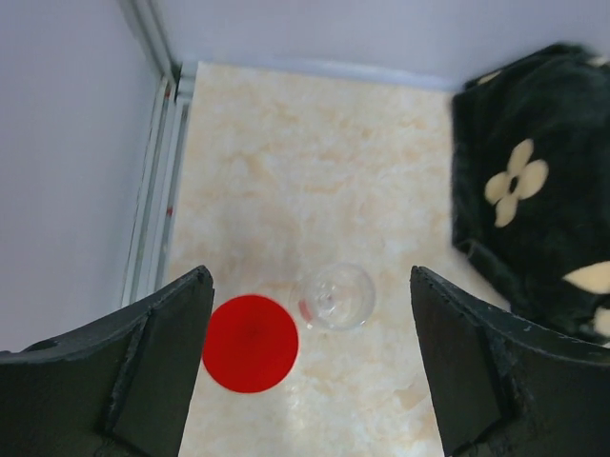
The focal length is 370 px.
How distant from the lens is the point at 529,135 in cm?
47.8

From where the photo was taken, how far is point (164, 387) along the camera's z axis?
101mm

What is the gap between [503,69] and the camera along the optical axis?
0.541m

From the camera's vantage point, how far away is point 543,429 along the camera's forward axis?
0.214ft

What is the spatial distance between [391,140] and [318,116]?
11.5 centimetres

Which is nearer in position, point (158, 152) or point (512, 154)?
point (512, 154)

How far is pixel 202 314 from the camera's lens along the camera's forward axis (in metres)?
0.135

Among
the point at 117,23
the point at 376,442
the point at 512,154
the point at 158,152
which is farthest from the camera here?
the point at 158,152

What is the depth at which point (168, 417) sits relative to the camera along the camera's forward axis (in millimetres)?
104

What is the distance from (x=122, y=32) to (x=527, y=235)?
0.541 metres

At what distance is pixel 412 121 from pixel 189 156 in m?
0.338

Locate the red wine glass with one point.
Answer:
(250, 344)

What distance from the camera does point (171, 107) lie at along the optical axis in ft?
1.841

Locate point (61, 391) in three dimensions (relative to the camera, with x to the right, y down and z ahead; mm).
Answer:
(-41, 27, 61)

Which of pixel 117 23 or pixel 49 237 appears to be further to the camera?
pixel 117 23

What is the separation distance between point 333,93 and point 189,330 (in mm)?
515

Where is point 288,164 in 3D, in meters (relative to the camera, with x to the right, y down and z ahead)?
(-0.031, -0.093, 0.535)

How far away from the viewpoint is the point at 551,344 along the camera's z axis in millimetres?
74
